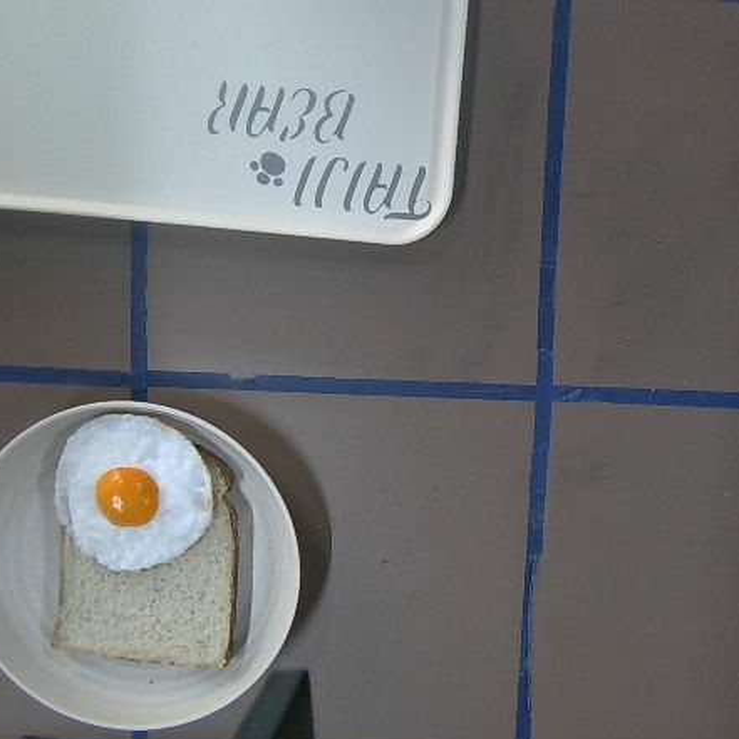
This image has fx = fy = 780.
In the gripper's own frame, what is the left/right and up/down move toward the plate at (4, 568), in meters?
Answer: left 0.301 meters, down 0.075 meters
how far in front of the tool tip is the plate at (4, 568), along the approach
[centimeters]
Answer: 29.6 centimeters
